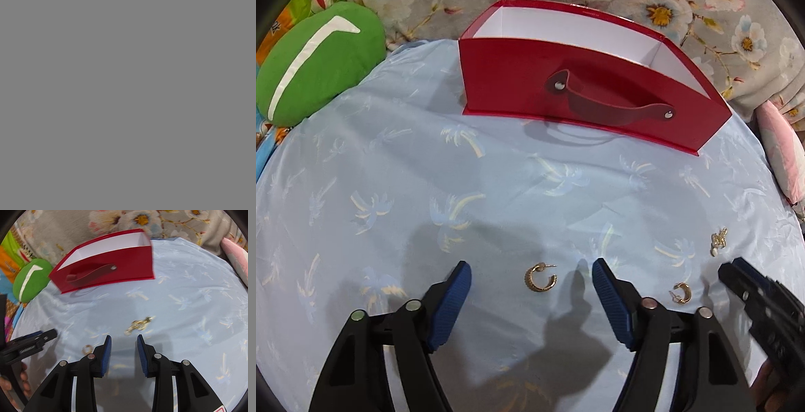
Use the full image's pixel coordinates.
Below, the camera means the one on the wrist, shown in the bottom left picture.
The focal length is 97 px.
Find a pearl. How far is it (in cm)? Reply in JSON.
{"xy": [138, 325], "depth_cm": 15.4}
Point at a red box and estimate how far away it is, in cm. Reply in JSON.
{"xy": [108, 267], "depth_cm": 21.0}
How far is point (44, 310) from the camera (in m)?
0.26
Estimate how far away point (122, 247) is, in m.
0.36
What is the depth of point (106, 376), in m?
0.11
